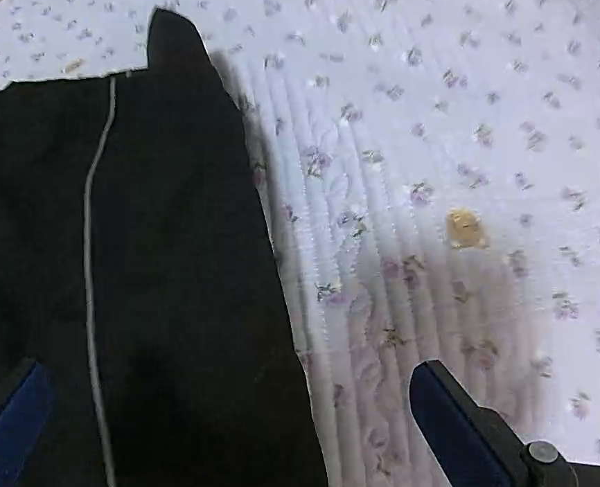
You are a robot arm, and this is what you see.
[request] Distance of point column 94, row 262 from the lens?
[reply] The picture puts point column 94, row 262 at a depth of 7.2 inches.
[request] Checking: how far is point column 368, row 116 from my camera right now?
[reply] The picture puts point column 368, row 116 at a depth of 9.9 inches.
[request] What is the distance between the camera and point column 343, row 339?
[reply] The z-distance from the camera to point column 343, row 339 is 8.0 inches.
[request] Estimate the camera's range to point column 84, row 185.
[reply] Seen from the camera, point column 84, row 185 lies at a depth of 7.8 inches.
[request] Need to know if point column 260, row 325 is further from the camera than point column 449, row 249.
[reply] no
